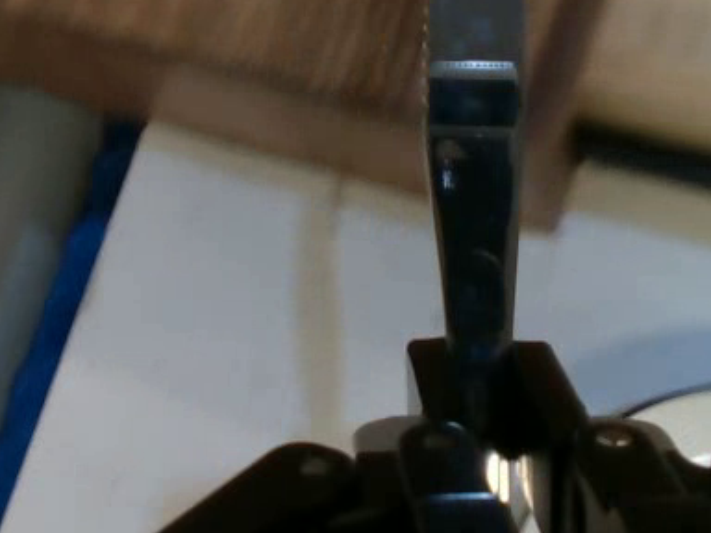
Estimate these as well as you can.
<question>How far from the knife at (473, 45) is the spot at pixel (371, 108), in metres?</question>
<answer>Just about 0.215 metres.</answer>
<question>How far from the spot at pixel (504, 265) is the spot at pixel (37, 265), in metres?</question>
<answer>Just about 0.635 metres.</answer>
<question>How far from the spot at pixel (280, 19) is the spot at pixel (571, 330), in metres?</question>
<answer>Just about 0.188 metres.</answer>
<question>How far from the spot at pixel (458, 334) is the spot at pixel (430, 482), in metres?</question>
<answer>Just about 0.049 metres.</answer>
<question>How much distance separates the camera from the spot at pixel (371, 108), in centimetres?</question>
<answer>Roughly 36.3 centimetres.</answer>
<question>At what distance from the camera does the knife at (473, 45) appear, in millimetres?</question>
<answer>Estimated at 150 millimetres.</answer>
